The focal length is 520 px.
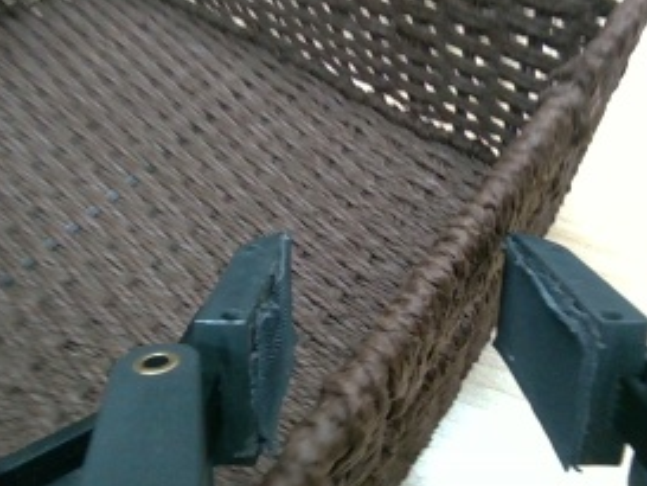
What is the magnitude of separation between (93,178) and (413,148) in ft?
0.51

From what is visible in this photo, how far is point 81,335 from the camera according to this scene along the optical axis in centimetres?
20.8

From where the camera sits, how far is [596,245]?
0.751 feet

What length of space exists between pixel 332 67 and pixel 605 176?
151 mm

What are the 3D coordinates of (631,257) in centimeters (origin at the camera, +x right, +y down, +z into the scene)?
(13.9, 0.6, 22.3)

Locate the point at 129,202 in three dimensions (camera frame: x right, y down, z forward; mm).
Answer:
(-90, -19, 246)

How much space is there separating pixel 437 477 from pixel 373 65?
0.611 feet

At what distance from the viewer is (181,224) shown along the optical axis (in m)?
0.24

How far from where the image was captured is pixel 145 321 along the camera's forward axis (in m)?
0.21

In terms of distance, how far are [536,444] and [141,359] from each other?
0.16m

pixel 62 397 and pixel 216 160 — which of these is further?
pixel 216 160

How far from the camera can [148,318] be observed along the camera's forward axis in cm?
20.9

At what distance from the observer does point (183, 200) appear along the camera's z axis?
0.800 ft

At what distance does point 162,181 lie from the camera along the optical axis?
0.825ft

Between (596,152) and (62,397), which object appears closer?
(62,397)

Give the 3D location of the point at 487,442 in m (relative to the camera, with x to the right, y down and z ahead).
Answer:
(0.060, 0.073, 0.185)

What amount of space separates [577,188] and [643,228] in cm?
3.6

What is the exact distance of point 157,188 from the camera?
0.820 feet

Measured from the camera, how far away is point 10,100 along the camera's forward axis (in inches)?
11.63

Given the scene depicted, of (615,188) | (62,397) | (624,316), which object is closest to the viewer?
(624,316)

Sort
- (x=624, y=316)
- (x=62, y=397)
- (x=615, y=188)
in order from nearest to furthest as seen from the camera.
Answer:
(x=624, y=316) < (x=62, y=397) < (x=615, y=188)

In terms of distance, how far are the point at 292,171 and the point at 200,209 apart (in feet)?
0.15

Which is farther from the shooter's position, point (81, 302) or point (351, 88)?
point (351, 88)
